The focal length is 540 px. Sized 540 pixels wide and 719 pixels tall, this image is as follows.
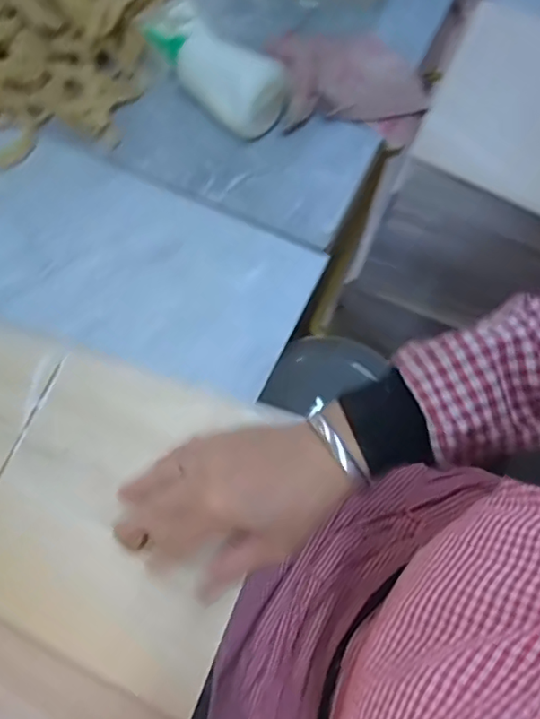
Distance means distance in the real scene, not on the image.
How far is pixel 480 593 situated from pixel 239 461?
163 mm

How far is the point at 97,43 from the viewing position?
508 millimetres

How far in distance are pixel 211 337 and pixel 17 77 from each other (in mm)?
317

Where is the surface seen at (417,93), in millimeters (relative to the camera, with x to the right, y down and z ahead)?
(142, -256, 520)

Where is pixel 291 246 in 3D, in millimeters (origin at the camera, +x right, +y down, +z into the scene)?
(19, -101, 480)

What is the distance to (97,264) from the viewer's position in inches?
18.98

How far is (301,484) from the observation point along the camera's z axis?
328mm

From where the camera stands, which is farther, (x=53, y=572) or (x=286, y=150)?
(x=286, y=150)

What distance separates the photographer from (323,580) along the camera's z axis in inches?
20.16

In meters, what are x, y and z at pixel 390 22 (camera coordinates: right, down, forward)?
(0.128, -0.357, 0.573)

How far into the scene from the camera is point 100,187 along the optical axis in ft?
1.64

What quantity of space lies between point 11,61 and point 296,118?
0.28m

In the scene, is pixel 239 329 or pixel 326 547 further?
pixel 326 547

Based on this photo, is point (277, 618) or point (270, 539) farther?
point (277, 618)

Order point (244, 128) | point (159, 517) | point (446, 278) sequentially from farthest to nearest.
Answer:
point (446, 278), point (244, 128), point (159, 517)

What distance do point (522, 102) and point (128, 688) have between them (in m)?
0.55

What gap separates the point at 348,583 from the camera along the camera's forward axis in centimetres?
48.2

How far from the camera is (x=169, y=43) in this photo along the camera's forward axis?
514 mm

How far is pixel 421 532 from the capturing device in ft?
1.51

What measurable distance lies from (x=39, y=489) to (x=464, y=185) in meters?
0.41

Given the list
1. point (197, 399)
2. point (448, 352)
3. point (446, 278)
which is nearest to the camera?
point (448, 352)

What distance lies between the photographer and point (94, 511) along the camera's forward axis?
40.1cm

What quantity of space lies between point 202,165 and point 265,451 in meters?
0.30
